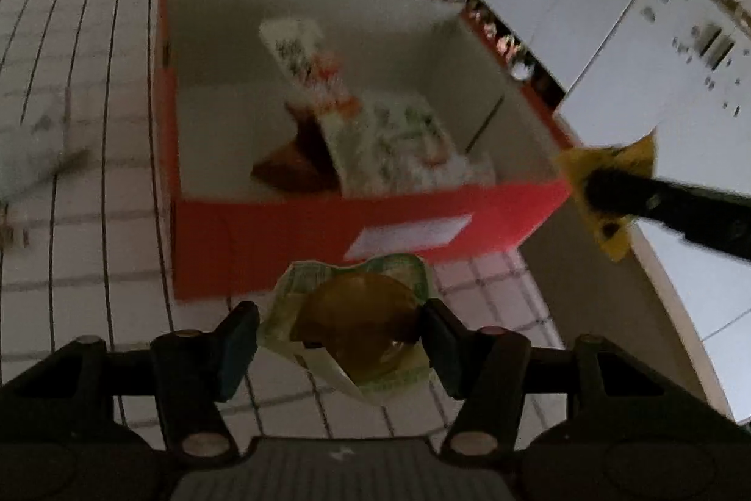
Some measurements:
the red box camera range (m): 0.39
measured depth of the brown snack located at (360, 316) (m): 0.14
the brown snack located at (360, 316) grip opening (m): 0.03
